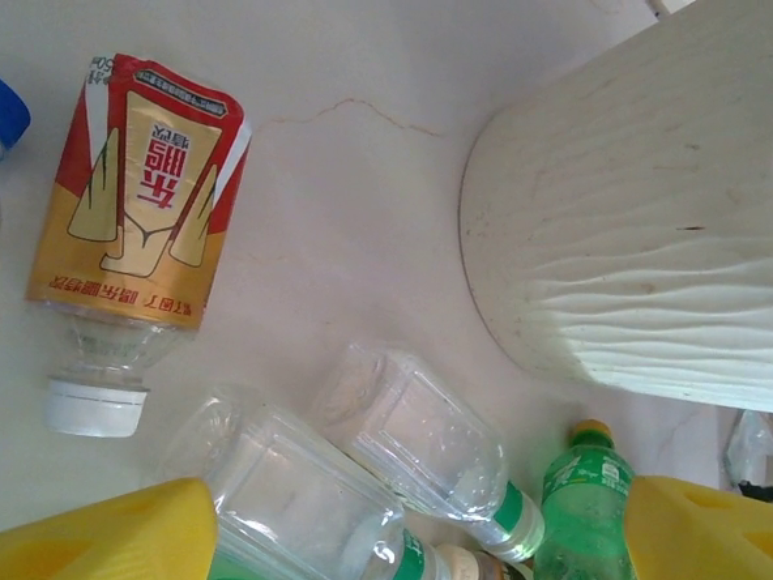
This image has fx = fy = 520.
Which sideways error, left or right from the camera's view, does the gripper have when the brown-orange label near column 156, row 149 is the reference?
right
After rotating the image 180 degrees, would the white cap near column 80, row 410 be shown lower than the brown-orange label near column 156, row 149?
no
